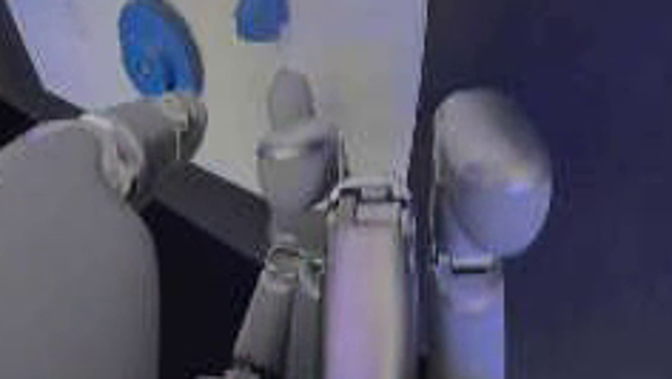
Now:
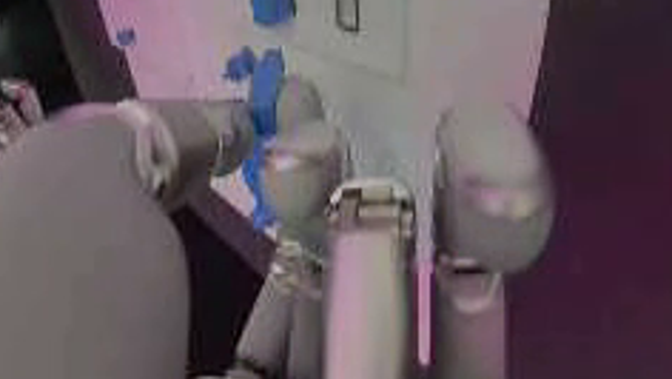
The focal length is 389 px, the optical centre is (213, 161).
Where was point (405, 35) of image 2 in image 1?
out of view
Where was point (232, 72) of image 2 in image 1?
out of view
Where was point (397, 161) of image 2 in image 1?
out of view
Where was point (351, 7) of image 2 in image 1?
out of view
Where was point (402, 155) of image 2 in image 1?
out of view
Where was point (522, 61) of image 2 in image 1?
out of view
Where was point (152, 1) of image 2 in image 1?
out of view
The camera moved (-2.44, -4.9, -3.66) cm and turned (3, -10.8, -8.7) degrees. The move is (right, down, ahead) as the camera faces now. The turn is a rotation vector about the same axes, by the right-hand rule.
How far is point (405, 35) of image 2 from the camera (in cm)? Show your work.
Match in image 1: out of view, so can't triangulate
Depth by eye ~ 14.3 cm
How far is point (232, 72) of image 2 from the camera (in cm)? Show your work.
Match in image 1: out of view, so can't triangulate
Depth by eye ~ 24.0 cm
